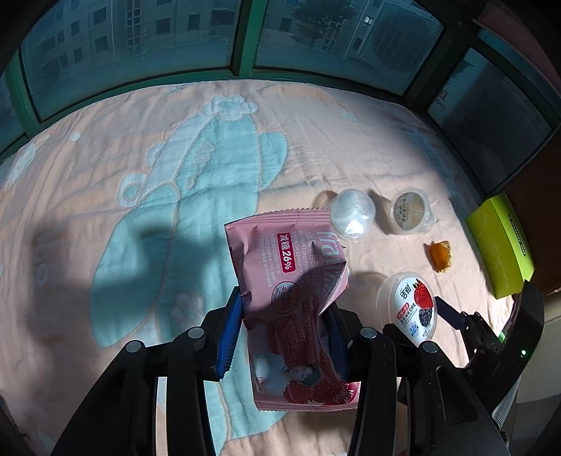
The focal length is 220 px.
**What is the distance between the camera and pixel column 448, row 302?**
around 9.7 inches

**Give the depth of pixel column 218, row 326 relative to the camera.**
around 3.3 inches

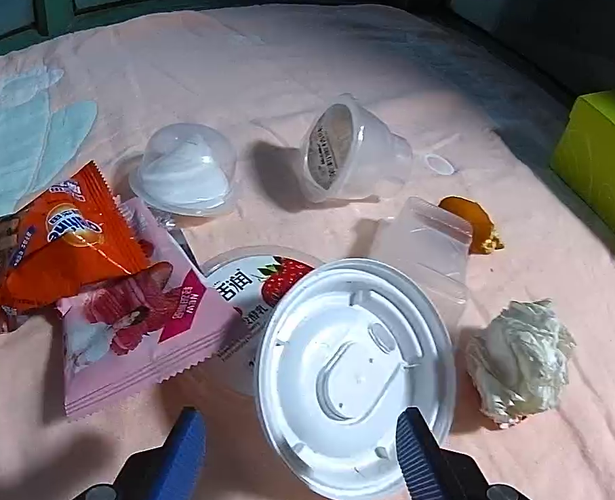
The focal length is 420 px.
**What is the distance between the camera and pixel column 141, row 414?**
around 6.2 inches

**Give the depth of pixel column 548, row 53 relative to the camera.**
around 25.4 inches

